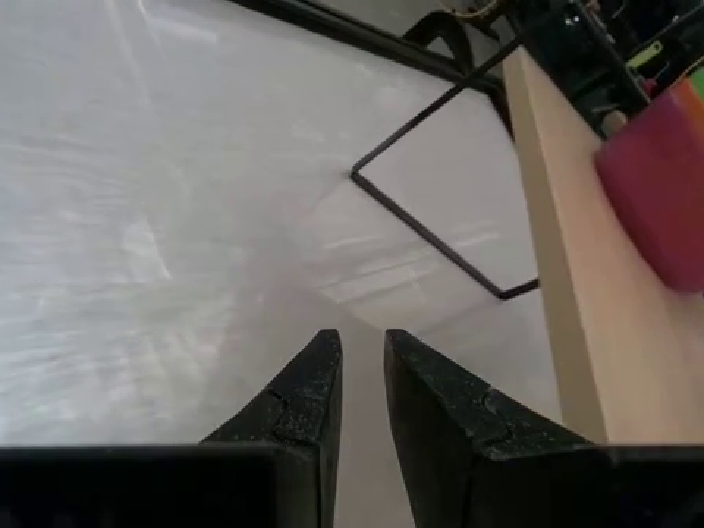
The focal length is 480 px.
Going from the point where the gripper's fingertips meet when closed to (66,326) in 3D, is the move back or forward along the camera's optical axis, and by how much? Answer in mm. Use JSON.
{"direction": "forward", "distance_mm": 72}

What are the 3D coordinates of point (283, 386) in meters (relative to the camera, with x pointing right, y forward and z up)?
(-0.011, 0.075, -0.020)

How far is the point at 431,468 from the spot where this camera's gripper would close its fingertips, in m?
0.038

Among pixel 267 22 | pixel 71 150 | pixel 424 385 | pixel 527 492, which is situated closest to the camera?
pixel 527 492

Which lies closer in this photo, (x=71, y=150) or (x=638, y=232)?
(x=71, y=150)

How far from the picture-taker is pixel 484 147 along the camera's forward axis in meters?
0.616

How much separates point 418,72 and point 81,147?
1.440 feet

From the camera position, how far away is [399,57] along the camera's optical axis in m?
0.534

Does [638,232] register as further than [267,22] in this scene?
No

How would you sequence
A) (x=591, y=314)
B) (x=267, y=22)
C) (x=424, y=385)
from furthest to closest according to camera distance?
(x=267, y=22) > (x=591, y=314) > (x=424, y=385)

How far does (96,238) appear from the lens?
207mm

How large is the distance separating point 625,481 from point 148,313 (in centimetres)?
20.6

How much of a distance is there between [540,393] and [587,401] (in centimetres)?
31.5

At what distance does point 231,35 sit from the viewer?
1.127 feet

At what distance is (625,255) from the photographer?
238mm

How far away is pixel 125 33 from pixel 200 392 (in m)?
0.215

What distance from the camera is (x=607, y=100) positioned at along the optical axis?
10.861 ft

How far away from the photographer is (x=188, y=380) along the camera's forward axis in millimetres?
209

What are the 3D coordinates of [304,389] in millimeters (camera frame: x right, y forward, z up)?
(-8, 75, -20)

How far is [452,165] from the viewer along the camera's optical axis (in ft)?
1.703

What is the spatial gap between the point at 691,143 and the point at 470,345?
0.672 ft

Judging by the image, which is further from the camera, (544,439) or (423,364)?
(423,364)

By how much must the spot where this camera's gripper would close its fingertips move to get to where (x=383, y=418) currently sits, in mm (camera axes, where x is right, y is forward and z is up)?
(16, 174, -72)

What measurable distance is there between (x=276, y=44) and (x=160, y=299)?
256 mm

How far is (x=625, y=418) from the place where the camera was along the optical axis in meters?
0.149

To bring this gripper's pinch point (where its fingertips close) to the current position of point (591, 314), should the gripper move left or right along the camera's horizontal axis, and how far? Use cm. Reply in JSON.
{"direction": "right", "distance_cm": 8.0}

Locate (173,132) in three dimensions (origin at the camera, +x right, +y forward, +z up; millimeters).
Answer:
(-102, 266, 75)
